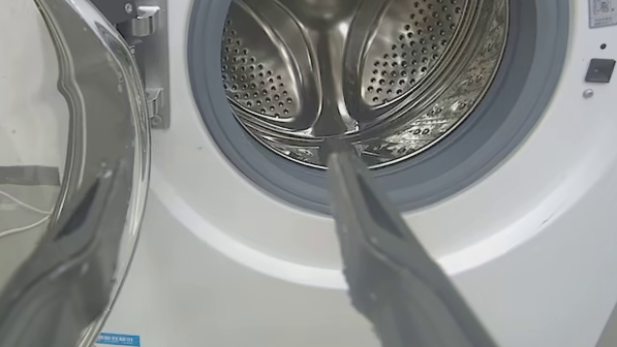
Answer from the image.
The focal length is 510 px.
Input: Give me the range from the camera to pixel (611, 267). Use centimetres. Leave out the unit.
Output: 58.4
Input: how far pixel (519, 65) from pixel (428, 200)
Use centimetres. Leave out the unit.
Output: 15.8
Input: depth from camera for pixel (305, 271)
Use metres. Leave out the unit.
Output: 0.568
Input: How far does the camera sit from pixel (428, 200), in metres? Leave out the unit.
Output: 0.548
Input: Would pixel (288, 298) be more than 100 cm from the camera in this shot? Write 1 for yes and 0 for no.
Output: 0
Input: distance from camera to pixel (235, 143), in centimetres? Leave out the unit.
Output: 50.1
